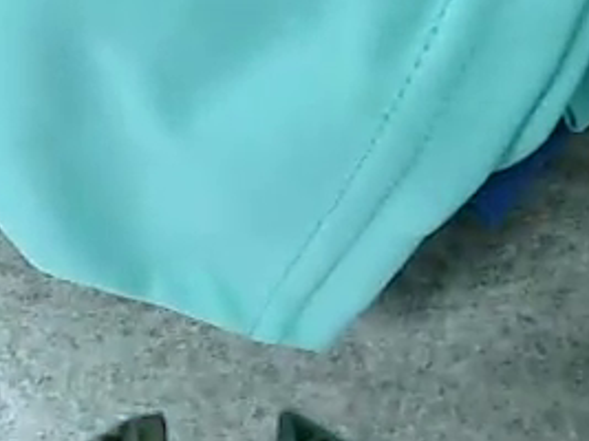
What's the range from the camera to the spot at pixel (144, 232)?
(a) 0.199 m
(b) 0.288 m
a
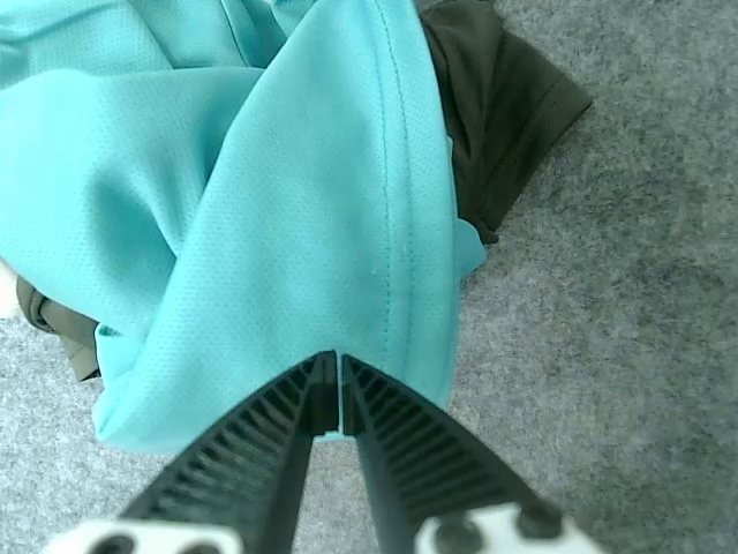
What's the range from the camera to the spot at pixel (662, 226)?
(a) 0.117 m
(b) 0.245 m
b
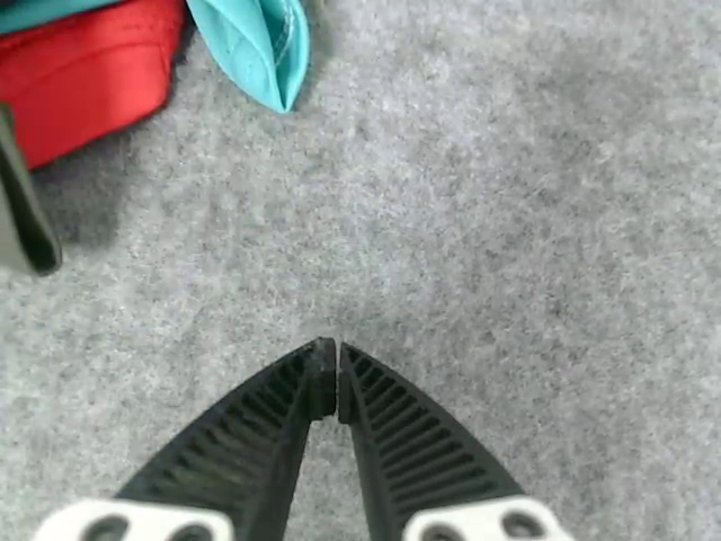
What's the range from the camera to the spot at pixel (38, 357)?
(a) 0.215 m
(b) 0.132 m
b
